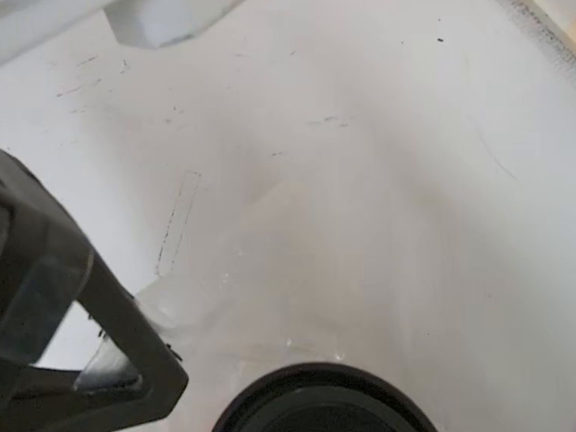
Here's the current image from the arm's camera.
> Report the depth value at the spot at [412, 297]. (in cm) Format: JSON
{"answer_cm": 41.2}
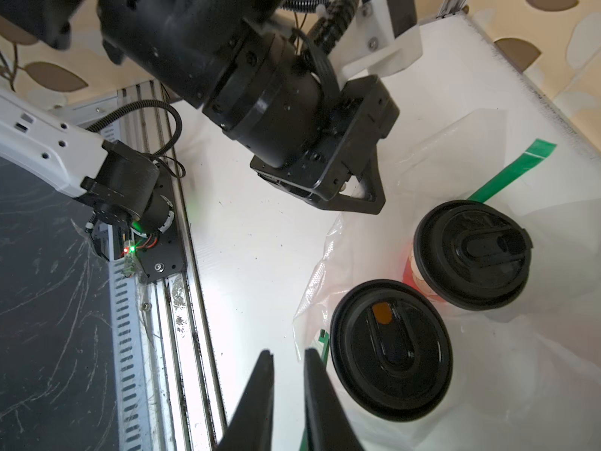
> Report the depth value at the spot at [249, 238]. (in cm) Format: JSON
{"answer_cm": 40.7}
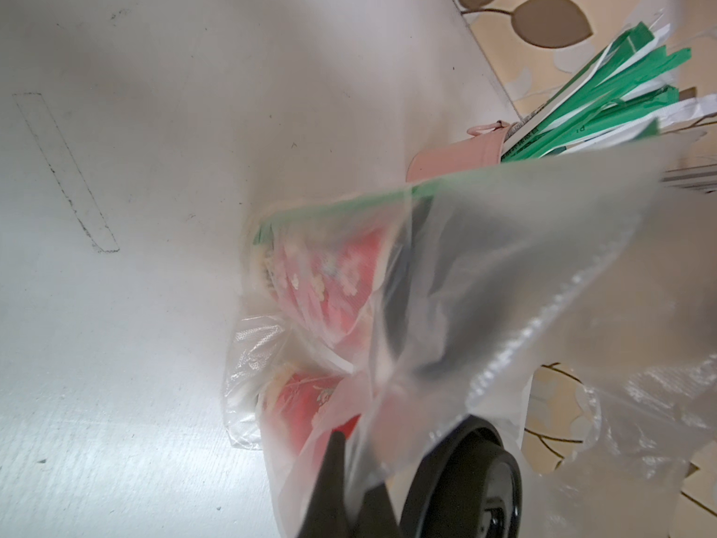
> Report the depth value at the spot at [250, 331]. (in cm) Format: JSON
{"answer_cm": 25.5}
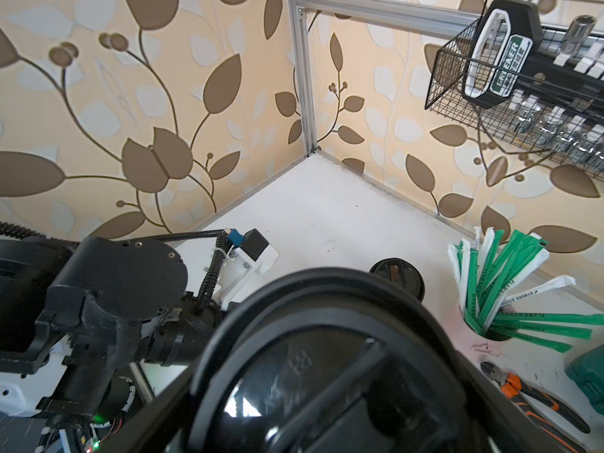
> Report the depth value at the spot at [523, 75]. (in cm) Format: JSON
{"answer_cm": 31.1}
